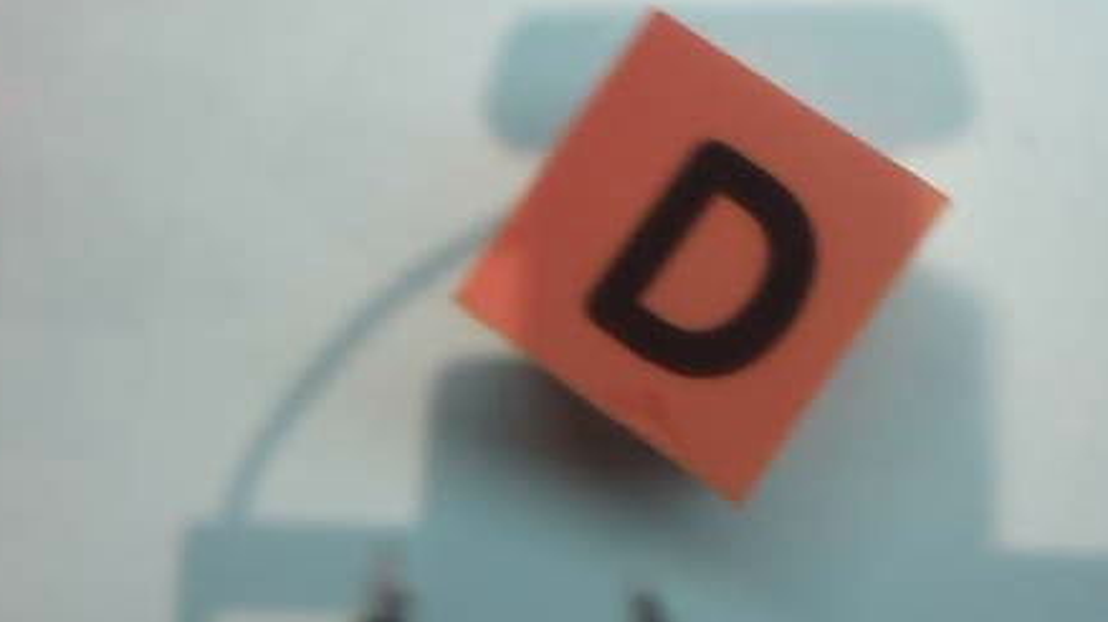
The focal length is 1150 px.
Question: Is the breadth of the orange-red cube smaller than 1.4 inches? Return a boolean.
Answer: False

